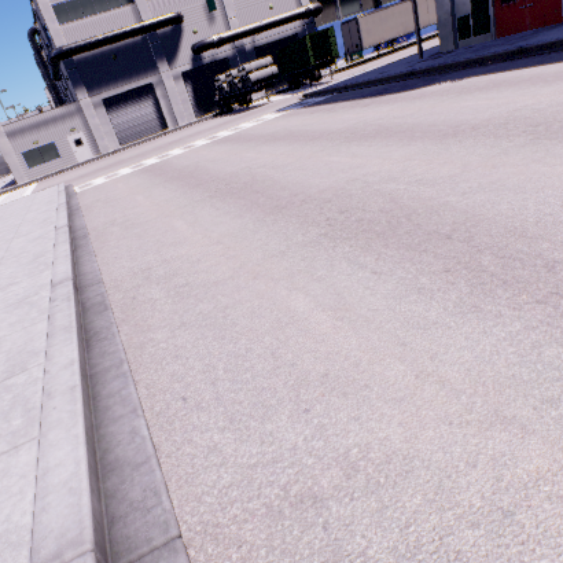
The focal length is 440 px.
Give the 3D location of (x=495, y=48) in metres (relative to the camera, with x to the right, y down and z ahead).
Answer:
(7.83, -8.72, 17.67)

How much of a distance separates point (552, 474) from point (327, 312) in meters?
2.15

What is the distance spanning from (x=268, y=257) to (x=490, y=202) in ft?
8.72

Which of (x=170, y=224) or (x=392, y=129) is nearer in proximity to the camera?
(x=170, y=224)

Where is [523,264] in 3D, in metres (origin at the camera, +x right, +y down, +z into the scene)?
(2.03, -0.15, 4.05)

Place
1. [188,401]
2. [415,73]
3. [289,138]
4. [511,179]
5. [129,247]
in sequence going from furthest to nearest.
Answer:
[415,73] → [289,138] → [129,247] → [511,179] → [188,401]

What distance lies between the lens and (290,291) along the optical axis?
471cm

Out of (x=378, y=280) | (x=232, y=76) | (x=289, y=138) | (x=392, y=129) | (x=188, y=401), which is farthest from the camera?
(x=232, y=76)

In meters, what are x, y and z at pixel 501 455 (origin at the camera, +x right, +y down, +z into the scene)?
(1.12, 0.90, 2.44)

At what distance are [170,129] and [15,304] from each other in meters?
37.4

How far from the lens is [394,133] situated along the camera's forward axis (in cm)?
1043

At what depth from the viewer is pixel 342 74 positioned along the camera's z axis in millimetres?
38470

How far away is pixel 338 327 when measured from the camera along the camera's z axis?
388 centimetres

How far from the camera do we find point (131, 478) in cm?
275

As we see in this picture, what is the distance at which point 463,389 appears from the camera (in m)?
2.91

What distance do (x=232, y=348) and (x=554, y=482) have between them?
2482 mm

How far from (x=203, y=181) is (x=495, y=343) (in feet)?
33.1

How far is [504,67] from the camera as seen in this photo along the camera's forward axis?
14.5 m

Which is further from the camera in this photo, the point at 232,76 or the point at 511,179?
the point at 232,76

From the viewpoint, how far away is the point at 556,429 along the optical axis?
2.51 metres

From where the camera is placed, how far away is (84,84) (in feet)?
124

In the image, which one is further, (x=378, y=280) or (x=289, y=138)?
(x=289, y=138)

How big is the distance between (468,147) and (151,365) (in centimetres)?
639
